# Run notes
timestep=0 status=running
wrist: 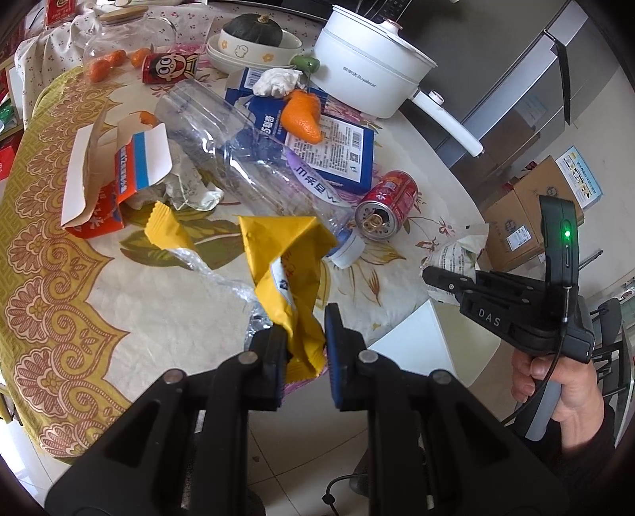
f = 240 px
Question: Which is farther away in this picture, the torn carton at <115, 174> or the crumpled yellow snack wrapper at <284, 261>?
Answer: the torn carton

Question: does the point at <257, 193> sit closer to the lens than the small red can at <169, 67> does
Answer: yes

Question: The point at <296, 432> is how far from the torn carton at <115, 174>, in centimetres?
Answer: 52.2 cm

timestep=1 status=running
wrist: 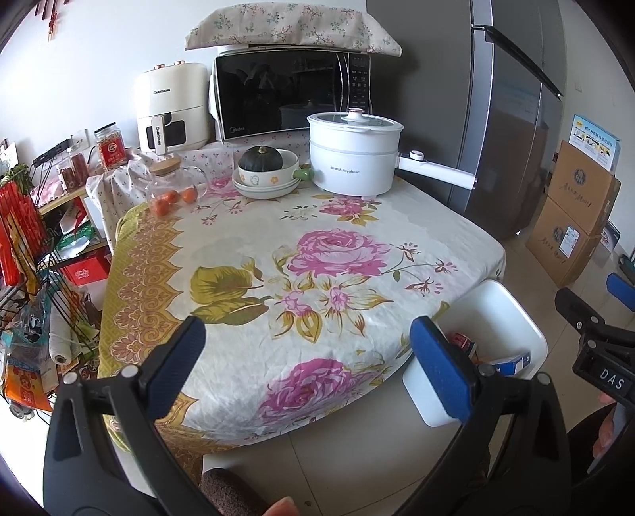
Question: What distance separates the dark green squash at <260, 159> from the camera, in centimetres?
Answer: 52.2 cm

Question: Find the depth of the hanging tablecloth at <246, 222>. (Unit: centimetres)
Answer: 49.5 cm

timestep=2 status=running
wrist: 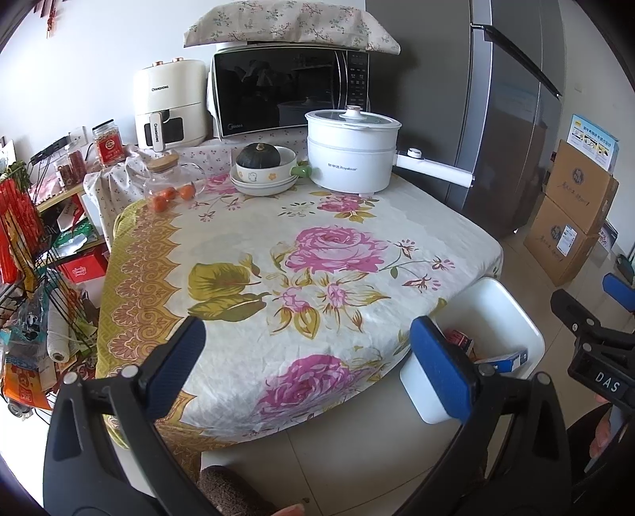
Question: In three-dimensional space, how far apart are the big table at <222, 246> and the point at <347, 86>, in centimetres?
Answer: 57.1 cm

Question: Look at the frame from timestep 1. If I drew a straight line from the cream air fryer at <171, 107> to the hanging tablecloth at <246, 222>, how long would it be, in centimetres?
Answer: 43.9 cm

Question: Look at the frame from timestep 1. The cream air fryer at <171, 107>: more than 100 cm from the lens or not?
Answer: no

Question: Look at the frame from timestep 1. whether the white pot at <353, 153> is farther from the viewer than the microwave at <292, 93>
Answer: no

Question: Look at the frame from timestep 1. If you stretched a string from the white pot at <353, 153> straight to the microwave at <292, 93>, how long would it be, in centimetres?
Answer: 27.8 cm

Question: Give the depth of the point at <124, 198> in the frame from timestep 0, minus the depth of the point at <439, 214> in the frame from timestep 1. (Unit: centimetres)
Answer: -37.4 cm

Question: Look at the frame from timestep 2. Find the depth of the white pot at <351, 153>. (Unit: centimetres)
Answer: 48.7 cm

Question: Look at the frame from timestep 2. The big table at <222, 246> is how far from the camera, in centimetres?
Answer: 42.7 cm

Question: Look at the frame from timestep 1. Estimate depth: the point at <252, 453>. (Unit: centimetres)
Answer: 38.5 cm

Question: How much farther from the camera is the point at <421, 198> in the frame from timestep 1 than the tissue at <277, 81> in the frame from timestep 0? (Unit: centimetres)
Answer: 35.3 cm

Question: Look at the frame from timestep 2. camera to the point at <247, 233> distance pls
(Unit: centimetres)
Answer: 45.5 cm

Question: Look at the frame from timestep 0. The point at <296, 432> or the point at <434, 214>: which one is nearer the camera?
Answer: the point at <434, 214>

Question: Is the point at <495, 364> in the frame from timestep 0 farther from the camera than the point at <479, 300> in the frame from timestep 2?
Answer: yes

